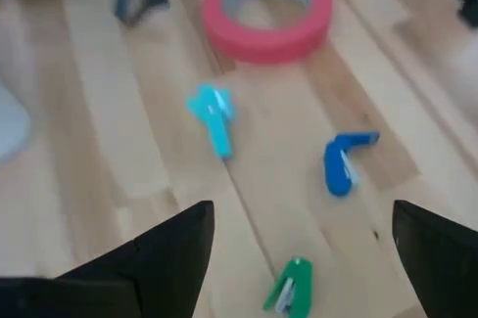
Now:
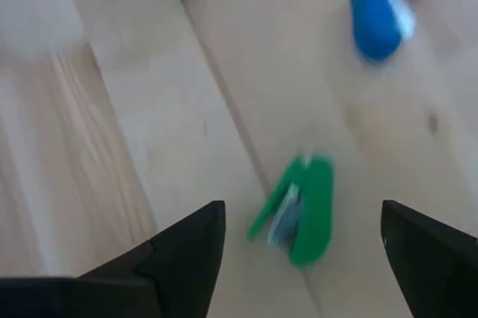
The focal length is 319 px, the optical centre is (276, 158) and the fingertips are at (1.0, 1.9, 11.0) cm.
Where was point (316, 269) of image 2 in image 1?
out of view
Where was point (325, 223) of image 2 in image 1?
[309, 298]
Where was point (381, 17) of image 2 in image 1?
[339, 173]
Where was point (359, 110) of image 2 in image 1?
[329, 227]
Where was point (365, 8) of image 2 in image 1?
[330, 167]
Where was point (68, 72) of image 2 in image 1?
[160, 208]
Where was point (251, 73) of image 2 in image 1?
[265, 205]
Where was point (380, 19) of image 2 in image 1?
[338, 174]
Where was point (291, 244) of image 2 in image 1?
[289, 311]
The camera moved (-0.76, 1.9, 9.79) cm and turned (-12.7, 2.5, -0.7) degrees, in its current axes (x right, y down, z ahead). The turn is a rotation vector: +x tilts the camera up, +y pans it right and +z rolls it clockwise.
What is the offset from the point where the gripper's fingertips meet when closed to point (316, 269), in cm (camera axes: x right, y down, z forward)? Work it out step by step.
Same point in image 1: out of view, so can't triangulate
Depth ≈ 12.2 cm
Right of the camera = (x - centre x) · depth / focal length = (316 - 276) · 12.2 / 319 = 1.5 cm
Down from the camera = (y - centre y) · depth / focal length = (269 - 158) · 12.2 / 319 = 4.2 cm
Offset = (right, down, depth) - fingertips = (1.5, 4.2, 12.2) - (1.0, 1.9, 11.0) = (0.5, 2.3, 1.2) cm
Between the fingers? no
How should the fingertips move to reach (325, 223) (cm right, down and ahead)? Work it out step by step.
Same point in image 1: (309, 298)
Lens distortion: small
With the camera's turn undone = (309, 298) rotated by (12.7, -2.5, 0.7) degrees = (292, 220)
Parallax in x = 292 - 325 = -33 px
Pixels from centre = 292 - 276 = 16 px
Depth = (focal length · move right - pixels from centre · move ahead) / parallax = (319 · (-0.76) - 16 · 9.79) / (-33) = (-242.44 - 156.64) / (-33) = -399.08 / (-33) = 12.1 cm
Right of the camera = (x - centre x) · depth / focal length = (325 - 276) · 12.1 / 319 = 1.9 cm
Down from the camera = (y - centre y) · depth / focal length = (223 - 158) · 12.1 / 319 = 2.5 cm
Offset = (right, down, depth) - fingertips = (1.9, 2.5, 12.1) - (1.0, 1.9, 11.0) = (0.9, 0.6, 1.1) cm
Between the fingers? maybe
